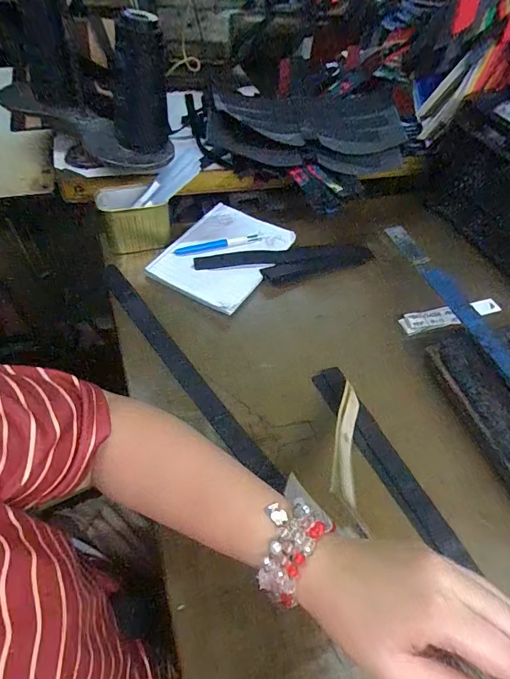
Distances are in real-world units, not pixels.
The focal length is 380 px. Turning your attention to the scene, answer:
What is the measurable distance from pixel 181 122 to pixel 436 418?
0.61 m

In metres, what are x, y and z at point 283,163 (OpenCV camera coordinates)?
(0.045, -0.278, 0.602)

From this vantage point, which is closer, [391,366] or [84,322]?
[391,366]

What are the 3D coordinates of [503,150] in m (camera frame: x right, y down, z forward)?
(0.377, -0.286, 0.581)

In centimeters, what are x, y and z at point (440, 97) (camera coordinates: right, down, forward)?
(30.0, -39.2, 61.9)

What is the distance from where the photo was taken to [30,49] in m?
0.43

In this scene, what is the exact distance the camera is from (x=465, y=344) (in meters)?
0.47

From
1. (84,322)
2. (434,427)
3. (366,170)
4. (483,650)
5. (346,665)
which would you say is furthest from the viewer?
(366,170)

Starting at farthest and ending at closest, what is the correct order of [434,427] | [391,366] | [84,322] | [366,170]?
[366,170] > [84,322] > [391,366] > [434,427]

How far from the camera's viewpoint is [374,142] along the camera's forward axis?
64.3 cm

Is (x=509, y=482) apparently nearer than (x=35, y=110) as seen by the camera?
Yes

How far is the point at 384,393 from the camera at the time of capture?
48.1cm

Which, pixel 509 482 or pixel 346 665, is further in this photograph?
pixel 509 482

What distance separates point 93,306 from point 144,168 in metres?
0.22

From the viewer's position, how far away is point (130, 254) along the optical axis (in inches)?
23.69

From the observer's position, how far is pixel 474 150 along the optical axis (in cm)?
62.1

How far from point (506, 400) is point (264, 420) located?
0.27 meters

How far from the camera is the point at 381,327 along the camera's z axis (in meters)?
0.54

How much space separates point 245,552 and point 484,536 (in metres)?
0.27

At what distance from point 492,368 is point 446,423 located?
0.08m

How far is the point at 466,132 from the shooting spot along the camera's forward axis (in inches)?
24.49

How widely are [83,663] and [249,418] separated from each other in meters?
0.26

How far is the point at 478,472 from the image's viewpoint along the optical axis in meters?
0.41
